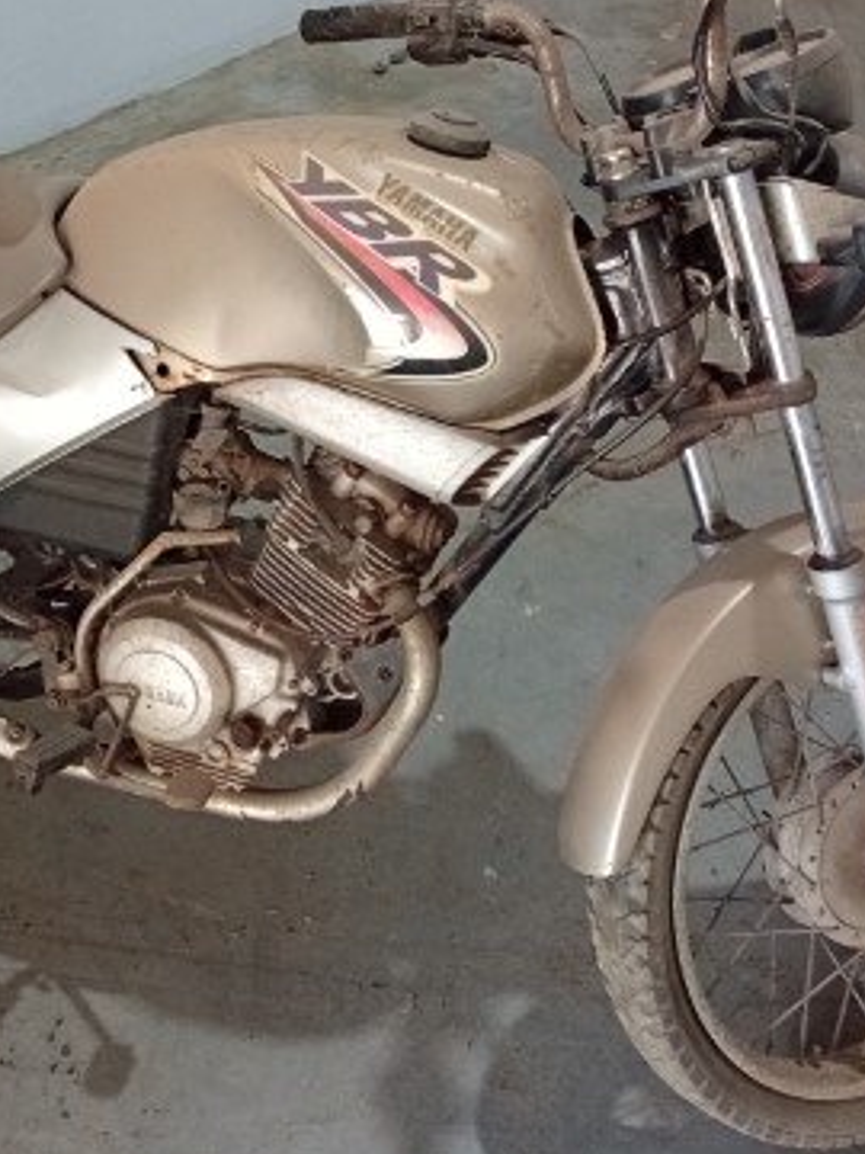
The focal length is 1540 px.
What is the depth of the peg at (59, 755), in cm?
148.0
